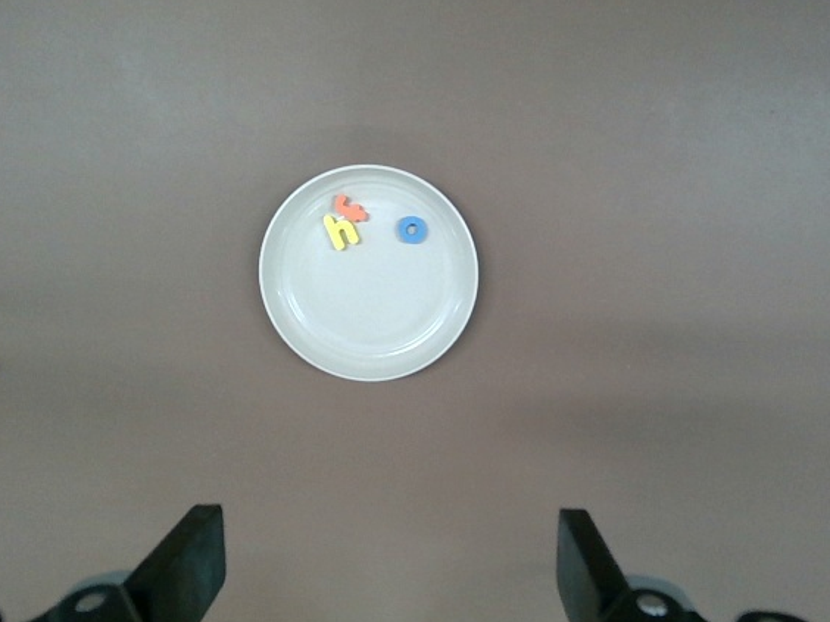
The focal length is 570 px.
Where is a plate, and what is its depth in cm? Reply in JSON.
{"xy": [368, 261], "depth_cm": 53.5}
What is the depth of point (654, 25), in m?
0.495
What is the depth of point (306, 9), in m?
0.493
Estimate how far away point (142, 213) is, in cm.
53.0
